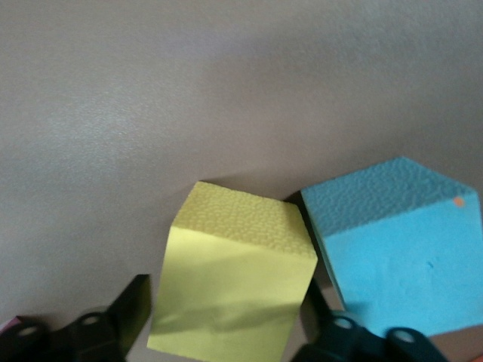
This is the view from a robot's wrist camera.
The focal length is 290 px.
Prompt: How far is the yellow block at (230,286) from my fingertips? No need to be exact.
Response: 5cm

